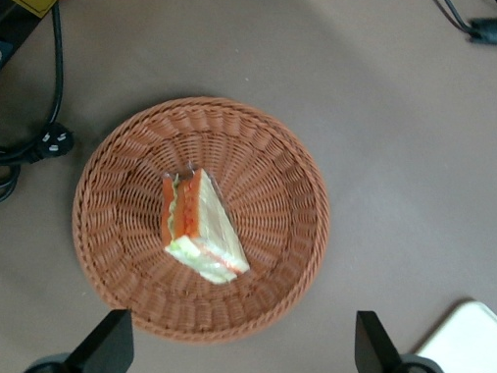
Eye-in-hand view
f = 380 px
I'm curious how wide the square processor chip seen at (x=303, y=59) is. I can't tell, because I don't see any square processor chip.
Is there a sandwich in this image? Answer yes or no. yes
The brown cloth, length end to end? I can't find the brown cloth in this picture.
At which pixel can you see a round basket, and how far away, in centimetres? (x=282, y=279), 49.0 centimetres
